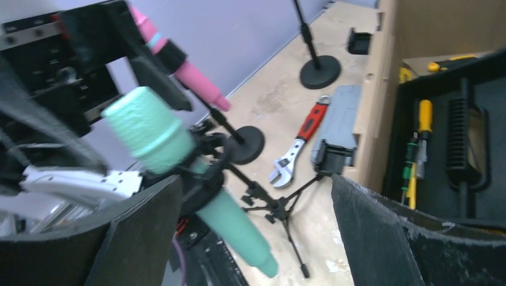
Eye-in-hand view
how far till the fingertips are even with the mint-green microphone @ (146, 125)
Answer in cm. about 5.0cm
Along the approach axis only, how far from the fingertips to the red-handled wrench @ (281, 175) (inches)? about 10.1in
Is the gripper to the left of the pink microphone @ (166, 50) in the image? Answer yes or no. no
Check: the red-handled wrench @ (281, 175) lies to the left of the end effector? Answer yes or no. no
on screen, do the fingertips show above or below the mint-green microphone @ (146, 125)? below
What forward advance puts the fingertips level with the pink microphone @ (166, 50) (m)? about 0.298m
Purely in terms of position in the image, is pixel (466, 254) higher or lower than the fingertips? lower
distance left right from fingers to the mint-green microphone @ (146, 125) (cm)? left by 7.5cm
